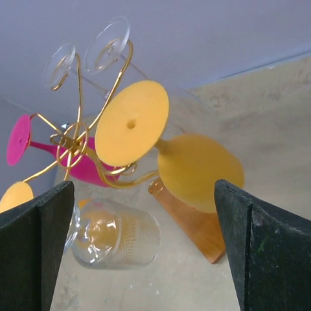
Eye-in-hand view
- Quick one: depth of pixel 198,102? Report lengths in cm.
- around 60.4 cm
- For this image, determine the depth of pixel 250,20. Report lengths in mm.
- around 457 mm
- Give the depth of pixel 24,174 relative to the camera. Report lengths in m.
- around 0.844 m
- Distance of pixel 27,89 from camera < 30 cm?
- no
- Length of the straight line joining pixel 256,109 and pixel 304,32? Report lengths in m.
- around 0.155 m
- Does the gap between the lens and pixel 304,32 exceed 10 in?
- yes
